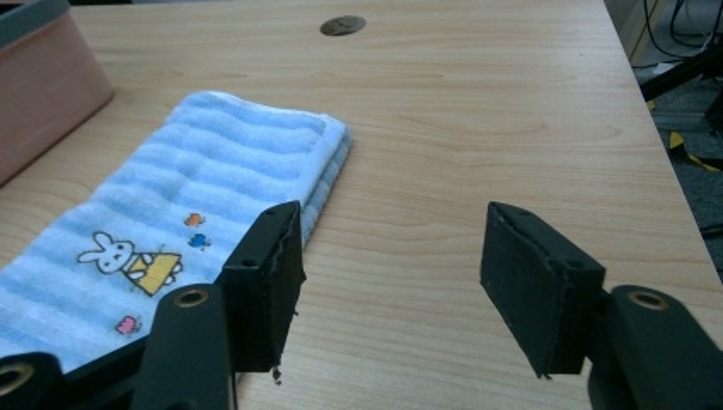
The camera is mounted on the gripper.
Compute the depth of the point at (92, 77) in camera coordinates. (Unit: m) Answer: The point at (92, 77) sits about 0.314 meters away.
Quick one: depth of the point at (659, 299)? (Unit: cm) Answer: About 6.5 centimeters.
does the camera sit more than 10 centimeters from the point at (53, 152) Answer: yes
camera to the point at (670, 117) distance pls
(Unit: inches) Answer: Roughly 43.3 inches from the viewpoint.
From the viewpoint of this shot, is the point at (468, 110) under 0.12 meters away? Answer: no
